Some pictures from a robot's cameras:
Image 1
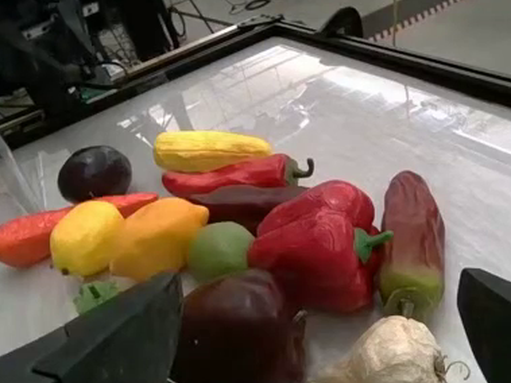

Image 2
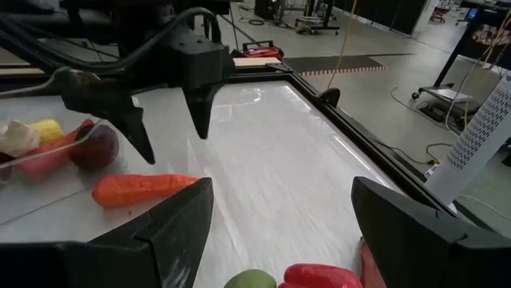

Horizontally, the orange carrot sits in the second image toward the left.
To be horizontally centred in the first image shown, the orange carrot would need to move right.
